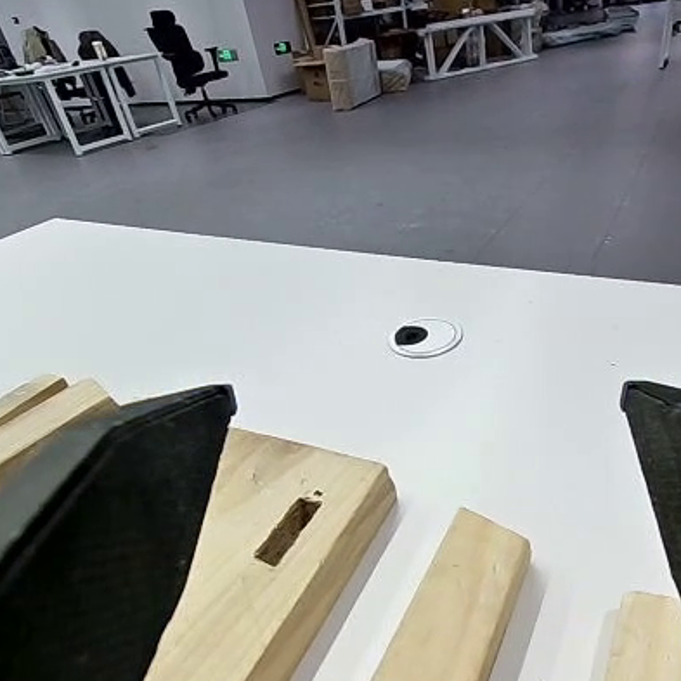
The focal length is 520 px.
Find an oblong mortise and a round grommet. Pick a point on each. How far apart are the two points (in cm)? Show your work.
Oblong mortise: at (283, 536), depth ~ 24.6 cm
Round grommet: at (425, 337), depth ~ 40.9 cm
Difference across the image ~ 12.5 cm
Depth difference = 40.9 - 24.6 = 16.3 cm
Distance = sqrt(difference across the image**2 + depth difference**2) = sqrt(12.5**2 + 16.3**2) = 20.5 cm
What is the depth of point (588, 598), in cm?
22.2
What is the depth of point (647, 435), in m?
0.089
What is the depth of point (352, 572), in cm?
24.5
